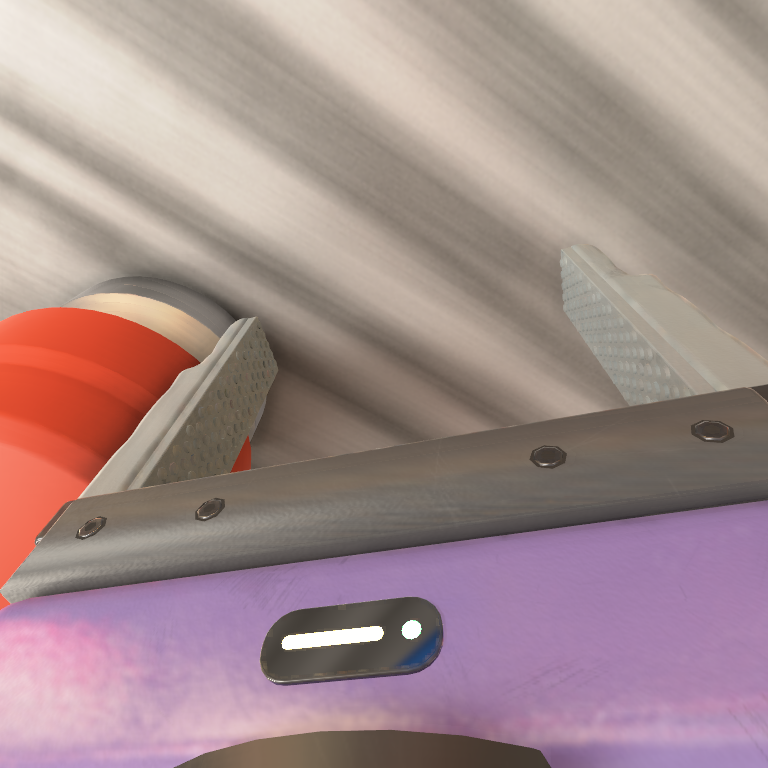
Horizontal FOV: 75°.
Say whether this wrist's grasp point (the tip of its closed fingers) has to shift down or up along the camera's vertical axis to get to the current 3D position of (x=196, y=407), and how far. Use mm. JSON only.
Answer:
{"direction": "down", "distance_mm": 32}

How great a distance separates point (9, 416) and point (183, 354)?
0.188 feet

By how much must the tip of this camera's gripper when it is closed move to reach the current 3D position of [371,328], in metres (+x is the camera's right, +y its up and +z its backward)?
(-0.015, -0.001, -0.038)

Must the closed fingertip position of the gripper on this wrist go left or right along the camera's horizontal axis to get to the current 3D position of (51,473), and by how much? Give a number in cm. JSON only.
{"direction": "left", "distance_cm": 9.3}

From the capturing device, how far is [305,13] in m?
0.164

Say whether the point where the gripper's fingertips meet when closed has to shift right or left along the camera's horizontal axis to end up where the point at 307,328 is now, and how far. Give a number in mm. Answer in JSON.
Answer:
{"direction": "left", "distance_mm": 43}

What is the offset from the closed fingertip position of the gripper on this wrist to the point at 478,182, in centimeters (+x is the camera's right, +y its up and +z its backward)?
(2.7, 5.1, -0.5)

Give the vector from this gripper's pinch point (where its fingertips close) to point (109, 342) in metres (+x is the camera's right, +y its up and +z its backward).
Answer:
(-0.095, -0.013, 0.028)

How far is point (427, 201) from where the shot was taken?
193 mm

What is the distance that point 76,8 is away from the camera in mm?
166

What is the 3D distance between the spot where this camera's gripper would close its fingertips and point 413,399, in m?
0.066

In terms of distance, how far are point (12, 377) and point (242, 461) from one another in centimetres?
7.7

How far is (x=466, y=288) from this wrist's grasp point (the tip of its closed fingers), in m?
0.040

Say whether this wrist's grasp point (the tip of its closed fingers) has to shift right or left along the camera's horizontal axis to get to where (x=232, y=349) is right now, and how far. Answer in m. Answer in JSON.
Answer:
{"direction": "left", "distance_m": 0.059}

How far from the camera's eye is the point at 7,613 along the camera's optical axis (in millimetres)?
66

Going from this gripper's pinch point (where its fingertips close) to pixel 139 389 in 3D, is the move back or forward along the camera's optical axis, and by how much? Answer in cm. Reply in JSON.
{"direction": "back", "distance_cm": 3.5}

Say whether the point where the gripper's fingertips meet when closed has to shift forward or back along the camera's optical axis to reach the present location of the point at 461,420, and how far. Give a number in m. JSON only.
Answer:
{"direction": "forward", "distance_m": 0.062}

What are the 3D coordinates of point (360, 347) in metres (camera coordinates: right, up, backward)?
(-0.011, 0.017, -0.227)

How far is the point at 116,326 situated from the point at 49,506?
0.061 meters

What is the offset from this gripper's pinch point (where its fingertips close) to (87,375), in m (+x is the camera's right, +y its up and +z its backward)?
(-0.095, -0.023, 0.040)
